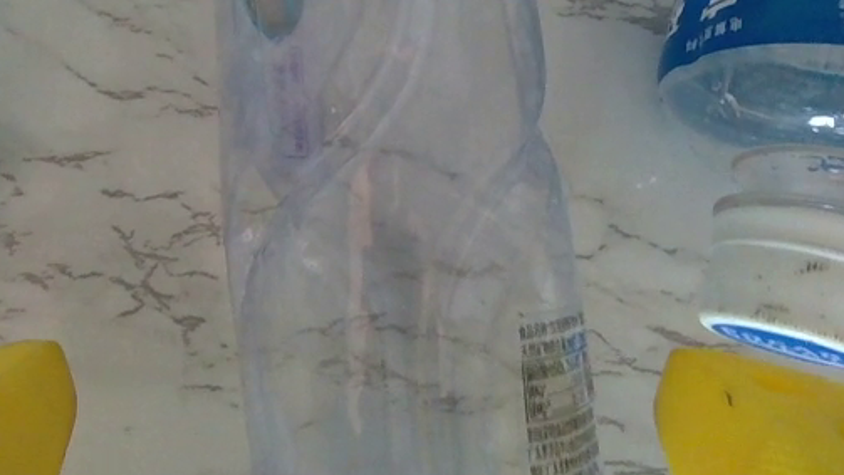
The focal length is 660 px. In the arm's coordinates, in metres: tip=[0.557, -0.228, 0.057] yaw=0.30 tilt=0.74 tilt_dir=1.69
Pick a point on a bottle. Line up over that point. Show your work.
Bottle: pixel (396, 227)
Where the gripper would land: (334, 361)
Error right in the picture ≈ 0.013 m
Error up in the picture ≈ 0.027 m
Picture right, in the arm's axes = (cos(yaw), sin(yaw)) = (cos(0.30), sin(0.30)) = (0.955, 0.296)
Picture up, in the arm's axes = (-sin(yaw), cos(yaw)) = (-0.296, 0.955)
Move = error right * picture right + error up * picture up = 0.013 * (0.955, 0.296) + 0.027 * (-0.296, 0.955) = (0.004, 0.030) m
Target = tip + move = (0.557, -0.228) + (0.004, 0.030) = (0.561, -0.198) m
Distance to move = sqrt(0.004^2 + 0.030^2) = 0.030 m
Lined up already (within 0.02 m)? 0.030 >= 0.02, so no
